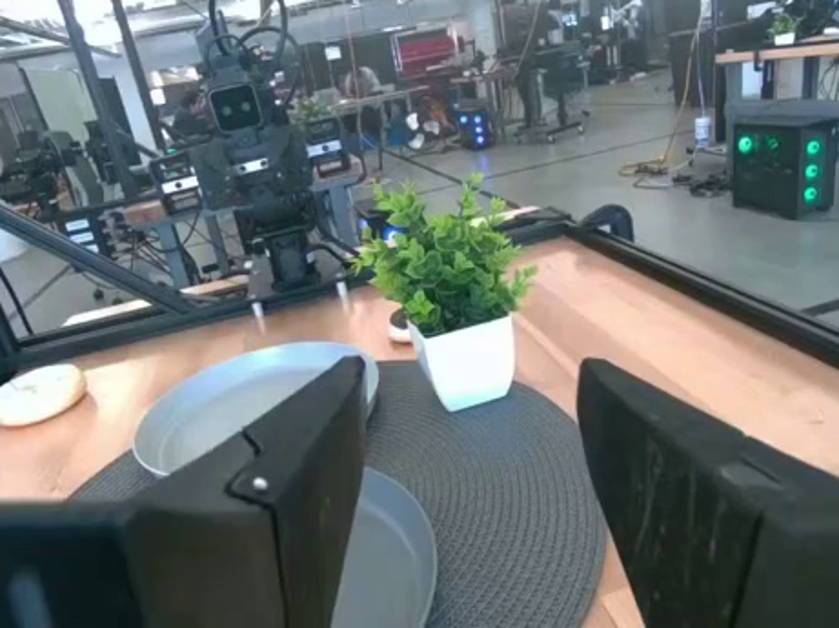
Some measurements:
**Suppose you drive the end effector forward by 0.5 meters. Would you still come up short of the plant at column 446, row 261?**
No

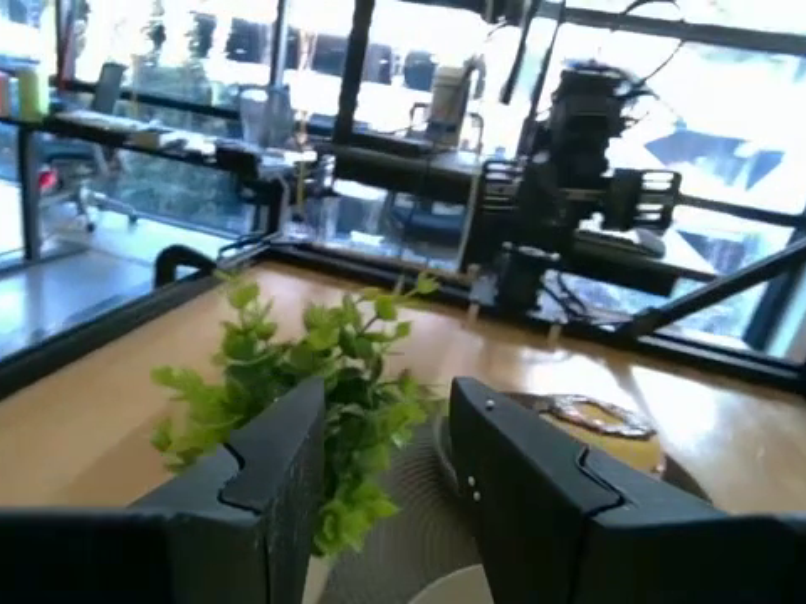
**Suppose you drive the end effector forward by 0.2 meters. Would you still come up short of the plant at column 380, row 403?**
No

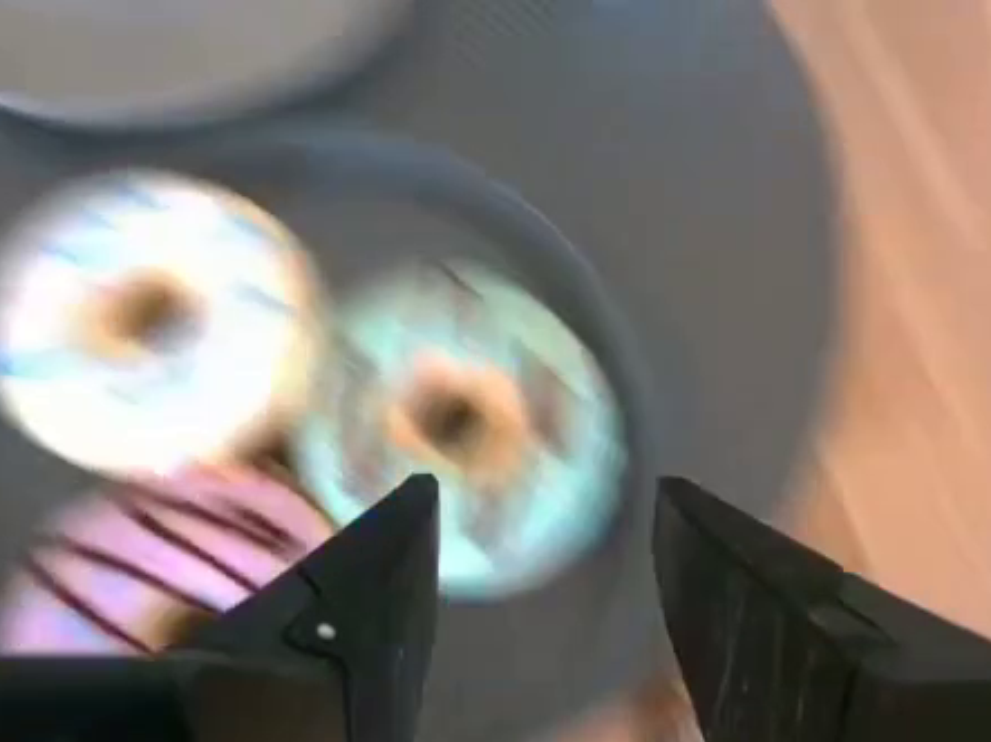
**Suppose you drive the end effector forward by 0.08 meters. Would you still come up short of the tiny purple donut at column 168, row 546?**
No

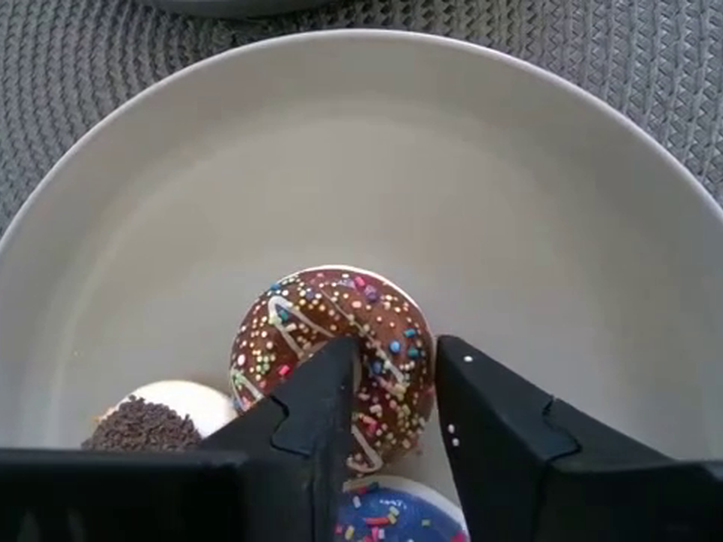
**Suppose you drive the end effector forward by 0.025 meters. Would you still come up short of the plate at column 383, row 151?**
Yes

